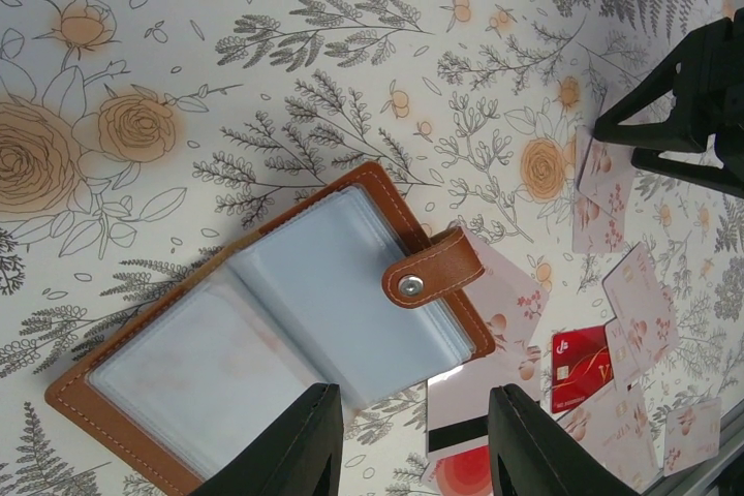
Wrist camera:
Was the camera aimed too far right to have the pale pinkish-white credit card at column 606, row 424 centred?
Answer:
No
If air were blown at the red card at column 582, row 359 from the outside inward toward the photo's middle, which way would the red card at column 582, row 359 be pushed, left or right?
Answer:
Left
